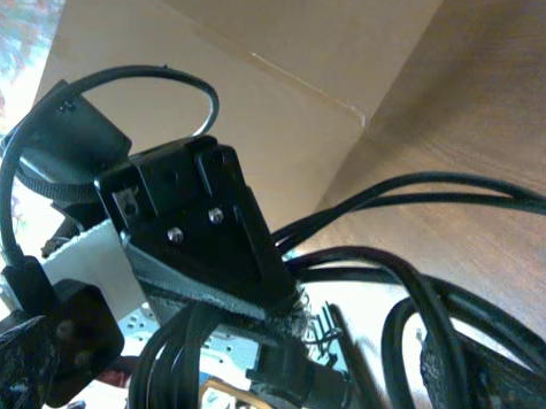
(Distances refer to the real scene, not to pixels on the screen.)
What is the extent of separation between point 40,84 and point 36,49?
1676 mm

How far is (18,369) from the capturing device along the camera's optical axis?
74mm

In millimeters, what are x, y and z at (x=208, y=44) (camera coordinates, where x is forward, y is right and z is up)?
(853, -150, 372)

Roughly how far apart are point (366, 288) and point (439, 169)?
22.7cm

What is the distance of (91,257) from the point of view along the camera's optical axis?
175 mm

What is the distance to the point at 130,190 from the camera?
0.176 metres

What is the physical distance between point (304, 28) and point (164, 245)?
32.42 inches

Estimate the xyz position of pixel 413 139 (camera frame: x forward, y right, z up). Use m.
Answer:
(0.719, 0.260, 0.122)

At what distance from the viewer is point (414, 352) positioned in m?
0.488

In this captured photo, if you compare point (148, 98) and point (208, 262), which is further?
point (148, 98)

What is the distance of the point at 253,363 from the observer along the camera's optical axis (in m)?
0.464

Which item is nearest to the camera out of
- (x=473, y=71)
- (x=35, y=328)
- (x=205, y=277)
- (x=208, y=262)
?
(x=35, y=328)

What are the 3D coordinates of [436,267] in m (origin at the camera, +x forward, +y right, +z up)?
(0.522, 0.219, -0.085)

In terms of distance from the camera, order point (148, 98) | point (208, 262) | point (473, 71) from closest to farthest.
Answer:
point (208, 262)
point (473, 71)
point (148, 98)

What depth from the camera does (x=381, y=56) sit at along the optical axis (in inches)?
34.98

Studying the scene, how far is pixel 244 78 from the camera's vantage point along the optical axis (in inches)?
34.83

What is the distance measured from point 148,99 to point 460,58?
2.182ft

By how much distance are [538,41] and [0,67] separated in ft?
8.691

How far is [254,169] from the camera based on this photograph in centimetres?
96.2

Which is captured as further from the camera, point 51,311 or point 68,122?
point 68,122

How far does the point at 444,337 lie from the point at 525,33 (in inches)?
25.23

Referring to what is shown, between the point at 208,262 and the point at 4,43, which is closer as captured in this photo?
the point at 208,262

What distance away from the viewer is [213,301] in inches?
5.50
